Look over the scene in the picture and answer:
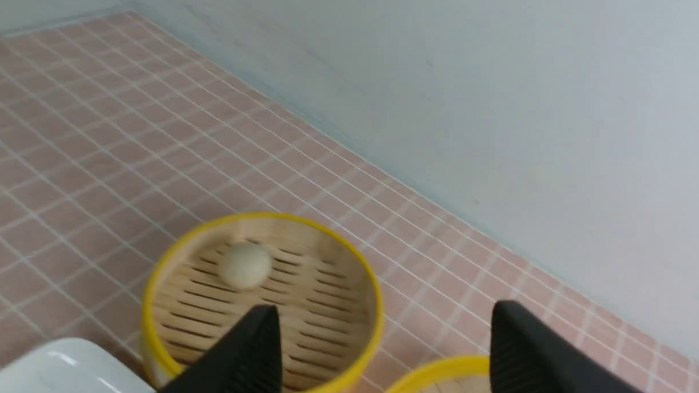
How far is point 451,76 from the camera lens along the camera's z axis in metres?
0.661

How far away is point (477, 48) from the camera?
0.624 m

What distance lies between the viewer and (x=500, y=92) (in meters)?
0.634

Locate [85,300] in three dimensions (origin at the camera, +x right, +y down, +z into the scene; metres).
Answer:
(-0.262, 0.104, 0.524)

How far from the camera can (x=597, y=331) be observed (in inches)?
25.97

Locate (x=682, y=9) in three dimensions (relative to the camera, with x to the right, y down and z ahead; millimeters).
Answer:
(315, -177, 487)

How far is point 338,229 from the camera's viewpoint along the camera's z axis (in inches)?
26.91

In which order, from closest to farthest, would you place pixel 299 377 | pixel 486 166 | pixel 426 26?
pixel 299 377 → pixel 426 26 → pixel 486 166

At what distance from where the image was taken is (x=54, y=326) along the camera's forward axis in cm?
49.5

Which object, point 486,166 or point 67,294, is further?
point 486,166

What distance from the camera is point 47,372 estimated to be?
447mm

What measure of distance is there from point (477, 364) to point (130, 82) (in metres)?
0.661

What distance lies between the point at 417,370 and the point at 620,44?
0.391 metres

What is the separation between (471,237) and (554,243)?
11.1cm

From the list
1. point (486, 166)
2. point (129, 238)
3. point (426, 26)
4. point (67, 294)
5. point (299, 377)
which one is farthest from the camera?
point (486, 166)

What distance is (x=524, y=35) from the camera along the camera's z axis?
1.914 ft

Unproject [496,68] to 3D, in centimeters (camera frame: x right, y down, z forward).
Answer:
(17.5, -15.3, 62.2)

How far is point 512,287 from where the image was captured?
682 millimetres

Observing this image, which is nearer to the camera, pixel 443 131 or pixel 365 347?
pixel 365 347

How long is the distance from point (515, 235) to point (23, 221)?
1.989ft

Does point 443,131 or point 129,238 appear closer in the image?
point 129,238

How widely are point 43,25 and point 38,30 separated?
0.083 ft

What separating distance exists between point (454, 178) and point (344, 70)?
0.223 meters
